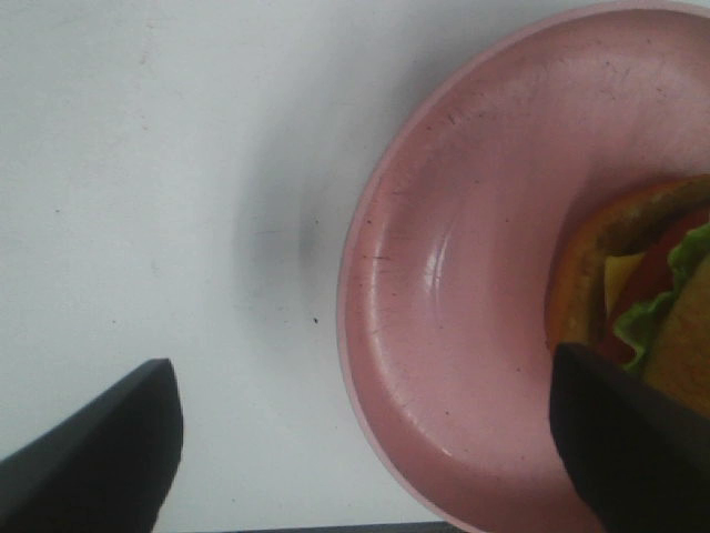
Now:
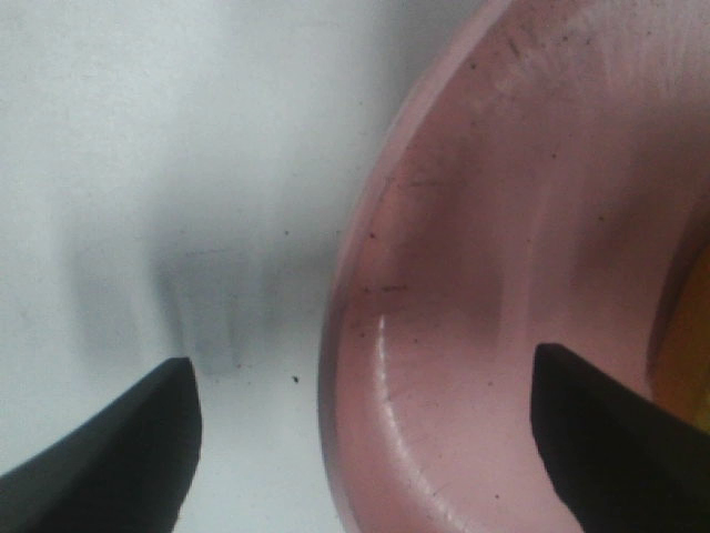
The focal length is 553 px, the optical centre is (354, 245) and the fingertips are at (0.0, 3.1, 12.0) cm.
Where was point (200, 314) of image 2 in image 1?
[259, 272]
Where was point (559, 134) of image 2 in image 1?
[479, 169]
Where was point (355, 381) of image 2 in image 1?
[355, 315]
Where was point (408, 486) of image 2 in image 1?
[387, 396]
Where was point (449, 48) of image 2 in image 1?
[413, 117]
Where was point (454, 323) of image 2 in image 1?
[418, 284]
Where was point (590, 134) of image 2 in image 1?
[498, 169]
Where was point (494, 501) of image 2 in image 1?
[445, 416]
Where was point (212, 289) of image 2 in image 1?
[268, 255]
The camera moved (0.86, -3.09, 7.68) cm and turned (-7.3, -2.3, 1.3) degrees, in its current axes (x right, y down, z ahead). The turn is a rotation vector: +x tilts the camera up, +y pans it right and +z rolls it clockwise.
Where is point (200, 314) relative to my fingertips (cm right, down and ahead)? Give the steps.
Match in image 1: (259, 272)
Lens distortion: small
Without the rotation = (259, 272) rotated by (7.3, 2.3, -1.3) degrees = (281, 203)
Shift in y = 203 - 314 = -111 px
Pixels from centre = 203 - 245 = -42 px
Depth = (focal length * move down - pixels from centre * move ahead) / shift = (553 * (-3.09) - (-42) * 7.68) / (-111) = (-1708.77 - (-322.56)) / (-111) = -1386.21 / (-111) = 12.5 cm
Right of the camera = (x - centre x) * depth / focal length = (200 - 354) * 12.5 / 553 = -3.5 cm
Down from the camera = (y - centre y) * depth / focal length = (314 - 245) * 12.5 / 553 = 1.6 cm
From the fingertips = (right, down, depth) - fingertips = (-3.5, 1.6, 12.5) - (0.0, 3.1, 12.0) = (-3.5, -1.5, 0.5) cm
Would the fingertips close on that exact spot? maybe
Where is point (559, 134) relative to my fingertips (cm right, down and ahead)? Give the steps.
Match in image 1: (479, 169)
Lens distortion: small
Without the rotation = (479, 169) rotated by (7.3, 2.3, -1.3) degrees = (504, 91)
Shift in x = 504 - 559 = -55 px
Pixels from centre = 504 - 354 = 150 px
Depth = (focal length * move right - pixels from centre * move ahead) / shift = (553 * 0.86 - 150 * 7.68) / (-55) = (475.58 - 1152) / (-55) = -676.42 / (-55) = 12.3 cm
Right of the camera = (x - centre x) * depth / focal length = (559 - 354) * 12.3 / 553 = 4.6 cm
Down from the camera = (y - centre y) * depth / focal length = (134 - 245) * 12.3 / 553 = -2.5 cm
From the fingertips = (right, down, depth) - fingertips = (4.6, -2.5, 12.3) - (0.0, 3.1, 12.0) = (4.6, -5.6, 0.3) cm
Would the fingertips close on that exact spot? no
